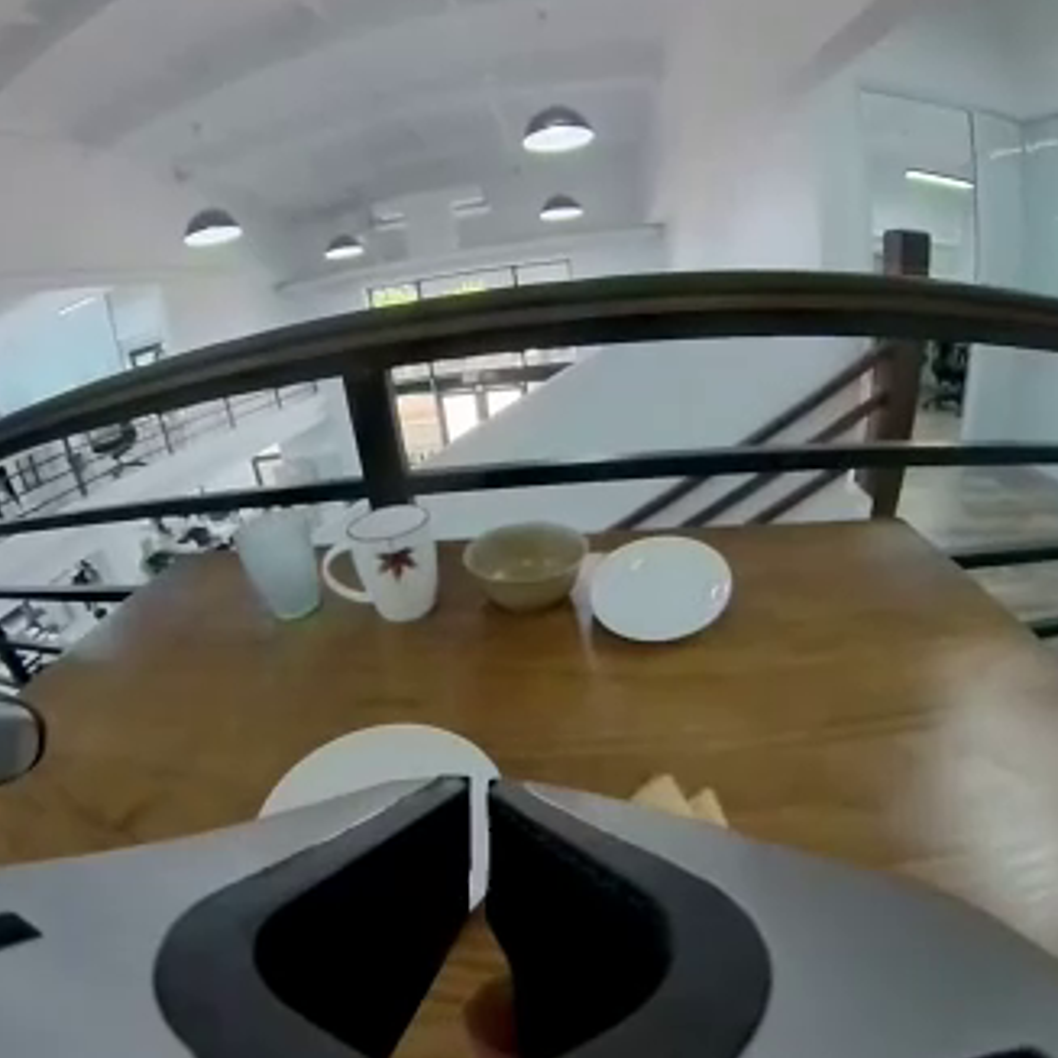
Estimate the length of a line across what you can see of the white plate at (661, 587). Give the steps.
Physical size ≈ 12.7 cm
Edges: (590, 590), (729, 590)
Apparent size = 729 - 590 = 139 px
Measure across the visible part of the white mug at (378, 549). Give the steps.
Physical size ≈ 9.5 cm
Edges: (378, 509), (378, 609)
Apparent size = 609 - 509 = 100 px
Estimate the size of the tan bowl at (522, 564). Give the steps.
Physical size ≈ 10.6 cm
Edges: (467, 566), (577, 566)
Apparent size = 577 - 467 = 110 px
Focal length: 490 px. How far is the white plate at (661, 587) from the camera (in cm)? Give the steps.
Distance = focal length × physical size / apparent size = 490 × 12.7 / 139 = 44.8 cm
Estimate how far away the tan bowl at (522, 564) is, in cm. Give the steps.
Distance = focal length × physical size / apparent size = 490 × 10.6 / 110 = 47.2 cm
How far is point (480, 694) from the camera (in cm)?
36.6
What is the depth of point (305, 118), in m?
3.125
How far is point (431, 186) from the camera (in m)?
4.271
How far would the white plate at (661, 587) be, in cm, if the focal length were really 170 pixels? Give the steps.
Distance = focal length × physical size / apparent size = 170 × 12.7 / 139 = 15.5 cm
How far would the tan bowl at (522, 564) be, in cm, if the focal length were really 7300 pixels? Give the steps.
Distance = focal length × physical size / apparent size = 7300 × 10.6 / 110 = 703.5 cm
